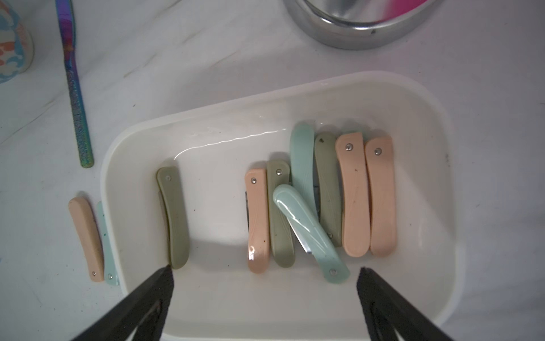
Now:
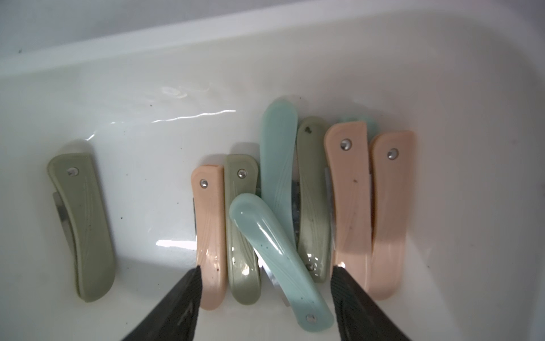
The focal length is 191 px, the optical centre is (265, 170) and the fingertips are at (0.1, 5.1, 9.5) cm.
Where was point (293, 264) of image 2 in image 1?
[317, 232]
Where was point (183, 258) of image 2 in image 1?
[237, 237]
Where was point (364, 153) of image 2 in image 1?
[361, 152]
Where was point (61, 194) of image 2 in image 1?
[162, 193]
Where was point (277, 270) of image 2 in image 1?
[307, 236]
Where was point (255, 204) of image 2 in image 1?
[290, 191]
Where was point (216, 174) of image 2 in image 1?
[262, 173]
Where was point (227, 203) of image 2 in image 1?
[270, 193]
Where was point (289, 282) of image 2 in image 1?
[316, 245]
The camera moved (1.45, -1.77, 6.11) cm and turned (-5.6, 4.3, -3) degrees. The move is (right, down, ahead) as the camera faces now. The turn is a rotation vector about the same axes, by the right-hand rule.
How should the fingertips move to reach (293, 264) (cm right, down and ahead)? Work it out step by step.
Same point in image 1: (317, 232)
Lens distortion: small
Without the rotation = (317, 232) rotated by (5.6, -4.3, 3) degrees = (298, 213)
Disparity in y = 213 - 264 = -51 px
Pixels from centre = 213 - 170 = 43 px
Depth = (focal length × move down - pixels from centre × move ahead) / disparity = (191 × (-1.77) - 43 × 6.11) / (-51) = (-338.07 - 262.73) / (-51) = -600.8 / (-51) = 11.8 cm
Right of the camera ≈ 1.7 cm
Down from the camera ≈ 5.4 cm
From the fingertips = (right, down, depth) - fingertips = (1.7, 5.4, 11.8) - (0.1, 5.1, 9.5) = (1.6, 0.3, 2.3) cm
Between the fingers? no
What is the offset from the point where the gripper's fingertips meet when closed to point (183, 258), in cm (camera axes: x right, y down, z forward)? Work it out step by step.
Same point in image 1: (237, 237)
Lens distortion: small
Without the rotation = (237, 237) rotated by (5.6, -4.3, 3) degrees = (220, 216)
Disparity in y = 216 - 258 = -42 px
Pixels from centre = 216 - 170 = 46 px
Depth = (focal length × move down - pixels from centre × move ahead) / disparity = (191 × (-1.77) - 46 × 6.11) / (-42) = (-338.07 - 281.06) / (-42) = -619.13 / (-42) = 14.7 cm
Right of the camera ≈ -6.3 cm
Down from the camera ≈ 6.3 cm
From the fingertips = (right, down, depth) - fingertips = (-6.3, 6.3, 14.7) - (0.1, 5.1, 9.5) = (-6.4, 1.2, 5.2) cm
Between the fingers? no
